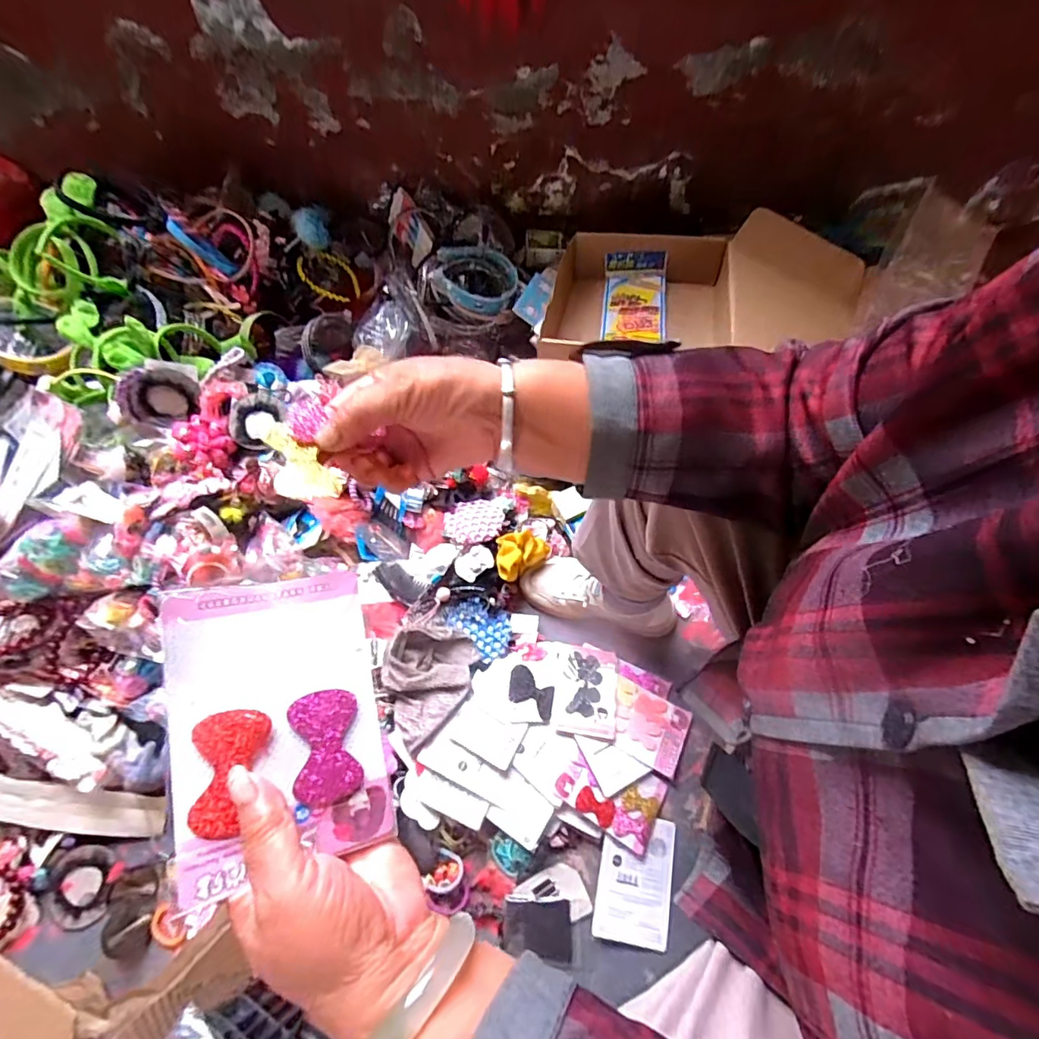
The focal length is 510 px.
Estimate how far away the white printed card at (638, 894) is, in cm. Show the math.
Endpoints: (658, 819), (647, 950)
Actual span ≈ 16.9 cm
Span in the image = √((658 − 647)² + (950 − 819)²) = 131 px
Distance = focal length × actual span ÷ span in the image = 510 × 16.9 ÷ 131 = 65.8 cm
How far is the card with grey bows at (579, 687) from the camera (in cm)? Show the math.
Endpoints: (583, 646), (584, 736)
Actual span ≈ 13.2 cm
Span in the image = √((584 − 583)² + (736 − 646)²) = 90 px
Distance = focal length × actual span ÷ span in the image = 510 × 13.2 ÷ 90 = 74.8 cm
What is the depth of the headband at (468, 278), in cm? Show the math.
Endpoints: (428, 281), (519, 281)
Actual span ≈ 17.0 cm
Span in the image = 519 − 428 = 91 px
Distance = focal length × actual span ÷ span in the image = 510 × 17.0 ÷ 91 = 95.3 cm
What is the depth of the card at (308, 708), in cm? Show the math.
Endpoints: (199, 588), (199, 913)
Actual span ≈ 16.6 cm
Span in the image = 913 − 588 = 325 px
Distance = focal length × actual span ÷ span in the image = 510 × 16.6 ÷ 325 = 26.0 cm
